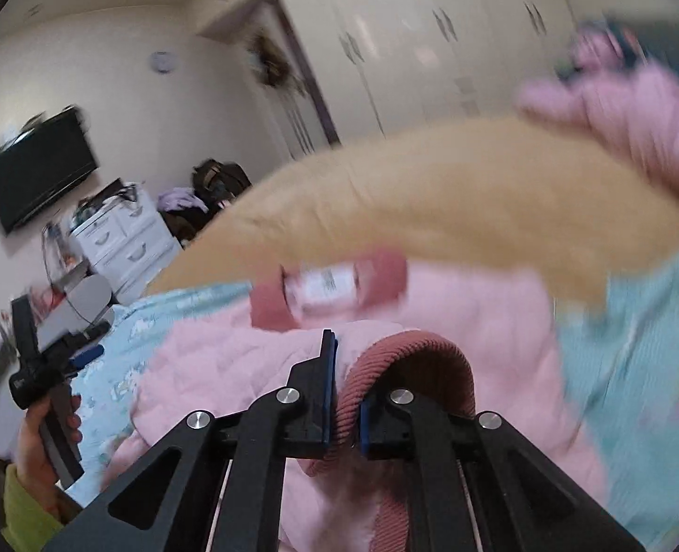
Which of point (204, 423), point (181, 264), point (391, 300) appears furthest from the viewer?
point (181, 264)

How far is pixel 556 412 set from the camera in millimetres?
156

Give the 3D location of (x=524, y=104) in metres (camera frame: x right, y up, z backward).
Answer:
(0.830, 0.765, -0.918)

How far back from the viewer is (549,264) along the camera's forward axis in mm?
318

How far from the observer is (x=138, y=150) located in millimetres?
1567

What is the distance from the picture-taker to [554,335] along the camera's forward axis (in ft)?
0.68

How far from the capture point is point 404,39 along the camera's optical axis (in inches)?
63.42

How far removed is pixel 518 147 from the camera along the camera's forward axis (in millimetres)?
703

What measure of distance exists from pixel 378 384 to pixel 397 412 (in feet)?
0.04

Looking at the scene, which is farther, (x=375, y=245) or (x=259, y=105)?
(x=259, y=105)

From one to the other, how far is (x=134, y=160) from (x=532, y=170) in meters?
2.24

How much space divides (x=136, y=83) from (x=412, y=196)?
2.32 metres

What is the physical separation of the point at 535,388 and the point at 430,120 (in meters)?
2.35

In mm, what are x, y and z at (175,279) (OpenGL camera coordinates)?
(-484, -13, -749)

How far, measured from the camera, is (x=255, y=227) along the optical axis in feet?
2.72

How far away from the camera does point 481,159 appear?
71.0cm

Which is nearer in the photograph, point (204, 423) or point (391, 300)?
point (204, 423)

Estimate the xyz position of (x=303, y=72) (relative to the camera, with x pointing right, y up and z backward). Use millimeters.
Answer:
(-331, 1813, -2088)

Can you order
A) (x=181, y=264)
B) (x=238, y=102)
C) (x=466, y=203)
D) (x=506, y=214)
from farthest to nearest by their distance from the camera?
(x=238, y=102) > (x=181, y=264) > (x=466, y=203) > (x=506, y=214)

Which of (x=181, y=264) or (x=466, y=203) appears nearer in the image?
(x=466, y=203)

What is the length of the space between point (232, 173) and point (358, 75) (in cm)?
130.1

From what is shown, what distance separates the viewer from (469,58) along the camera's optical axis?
1561 mm

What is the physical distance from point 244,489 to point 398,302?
302mm
